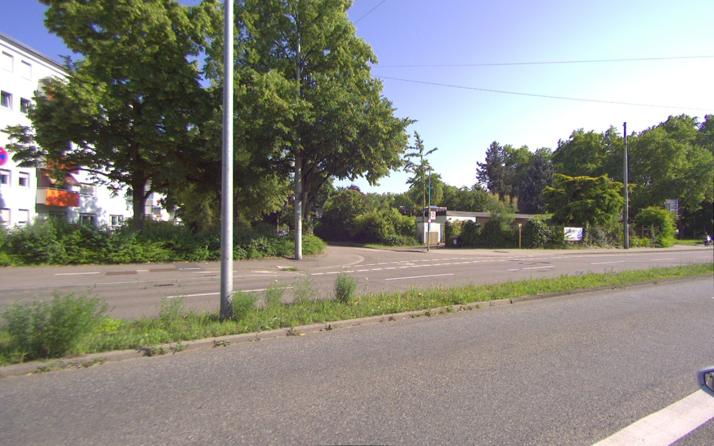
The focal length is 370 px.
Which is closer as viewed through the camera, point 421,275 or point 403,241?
point 421,275

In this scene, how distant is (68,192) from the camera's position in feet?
99.4

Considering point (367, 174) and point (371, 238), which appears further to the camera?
point (371, 238)

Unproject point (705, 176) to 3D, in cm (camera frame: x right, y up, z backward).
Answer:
(5530, 759, -5854)

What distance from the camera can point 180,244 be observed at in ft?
52.2

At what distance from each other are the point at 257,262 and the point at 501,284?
34.9 ft

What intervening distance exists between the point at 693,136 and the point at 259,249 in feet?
301

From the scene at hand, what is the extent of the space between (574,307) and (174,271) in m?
11.5

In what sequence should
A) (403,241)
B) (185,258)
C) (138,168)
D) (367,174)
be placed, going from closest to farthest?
(185,258) → (138,168) → (367,174) → (403,241)

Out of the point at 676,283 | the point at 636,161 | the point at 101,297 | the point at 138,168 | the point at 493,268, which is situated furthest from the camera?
the point at 636,161

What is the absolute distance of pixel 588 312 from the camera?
6544 mm

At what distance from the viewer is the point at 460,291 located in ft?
23.0

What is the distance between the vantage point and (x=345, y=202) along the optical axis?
43.3 metres

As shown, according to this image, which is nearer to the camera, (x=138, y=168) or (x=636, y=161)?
(x=138, y=168)

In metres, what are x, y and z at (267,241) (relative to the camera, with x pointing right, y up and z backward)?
(-4.54, -0.72, -18.02)

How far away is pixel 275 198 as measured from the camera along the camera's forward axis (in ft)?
109

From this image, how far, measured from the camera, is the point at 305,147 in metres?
17.8

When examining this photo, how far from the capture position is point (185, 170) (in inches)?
868

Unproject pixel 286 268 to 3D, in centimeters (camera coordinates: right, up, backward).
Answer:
(-302, -169, -1510)

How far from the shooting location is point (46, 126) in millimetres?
16151

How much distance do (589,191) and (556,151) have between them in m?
51.1

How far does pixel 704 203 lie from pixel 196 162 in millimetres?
95211

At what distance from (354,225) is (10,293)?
33.3m
